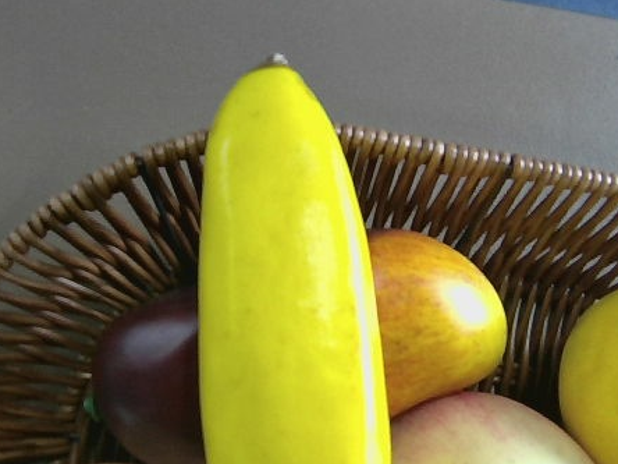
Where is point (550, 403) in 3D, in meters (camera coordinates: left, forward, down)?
(-0.082, 0.225, 0.058)

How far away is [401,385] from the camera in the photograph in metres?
0.174

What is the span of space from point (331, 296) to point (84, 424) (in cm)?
11.8

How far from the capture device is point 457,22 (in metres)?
0.240

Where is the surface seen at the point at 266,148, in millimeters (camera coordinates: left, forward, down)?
(10, 145, -19)

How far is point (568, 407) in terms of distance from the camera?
0.628 ft

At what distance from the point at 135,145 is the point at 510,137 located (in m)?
0.136

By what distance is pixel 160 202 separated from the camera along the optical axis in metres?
0.189

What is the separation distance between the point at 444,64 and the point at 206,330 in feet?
0.482

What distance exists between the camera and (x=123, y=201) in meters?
0.190

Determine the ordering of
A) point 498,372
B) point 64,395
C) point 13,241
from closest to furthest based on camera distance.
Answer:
point 13,241 < point 64,395 < point 498,372

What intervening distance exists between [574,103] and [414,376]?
5.19 inches

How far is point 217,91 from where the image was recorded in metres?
0.227

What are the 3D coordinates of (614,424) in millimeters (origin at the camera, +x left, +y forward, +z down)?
(-81, 177, 51)

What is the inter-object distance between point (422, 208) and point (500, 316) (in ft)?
0.131

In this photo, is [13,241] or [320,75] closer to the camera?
[13,241]

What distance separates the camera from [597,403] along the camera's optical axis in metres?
0.181

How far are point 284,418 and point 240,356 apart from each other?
0.016m

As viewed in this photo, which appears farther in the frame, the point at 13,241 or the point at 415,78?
the point at 415,78

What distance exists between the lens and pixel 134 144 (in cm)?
22.2

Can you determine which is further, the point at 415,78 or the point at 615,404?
the point at 415,78

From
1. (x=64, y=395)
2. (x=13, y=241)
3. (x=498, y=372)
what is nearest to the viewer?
(x=13, y=241)

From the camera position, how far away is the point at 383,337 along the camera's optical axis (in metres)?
0.172
